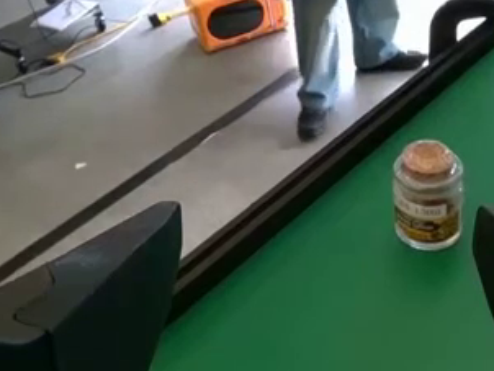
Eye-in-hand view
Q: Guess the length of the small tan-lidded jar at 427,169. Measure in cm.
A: approximately 6.6 cm
